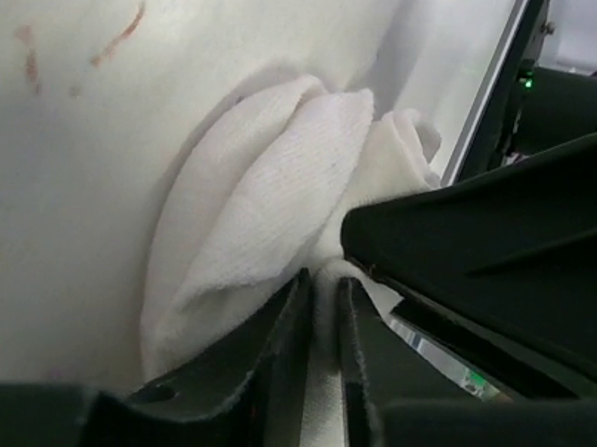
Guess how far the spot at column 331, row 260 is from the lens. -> 155 mm
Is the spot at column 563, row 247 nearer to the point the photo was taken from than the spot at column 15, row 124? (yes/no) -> no
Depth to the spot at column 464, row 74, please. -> 294 mm
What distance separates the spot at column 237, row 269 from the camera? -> 116 mm
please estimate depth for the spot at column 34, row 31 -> 76 mm
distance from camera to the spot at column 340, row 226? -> 157 mm
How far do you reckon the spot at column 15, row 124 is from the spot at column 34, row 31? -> 12 mm
